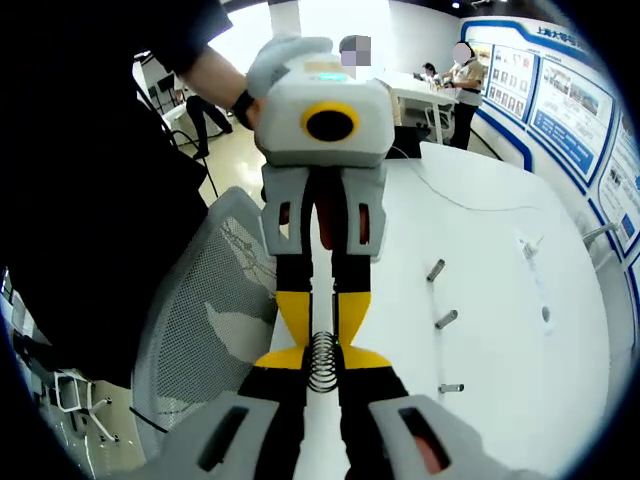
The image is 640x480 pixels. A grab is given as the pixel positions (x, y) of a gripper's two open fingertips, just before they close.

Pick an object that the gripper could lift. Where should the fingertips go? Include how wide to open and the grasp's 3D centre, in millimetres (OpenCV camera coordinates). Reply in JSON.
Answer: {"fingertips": [[431, 322], [459, 318]], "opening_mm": 53, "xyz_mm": [189, 112, 273]}

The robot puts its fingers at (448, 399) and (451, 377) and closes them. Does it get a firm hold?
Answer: Yes

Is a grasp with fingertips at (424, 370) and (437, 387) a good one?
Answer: No

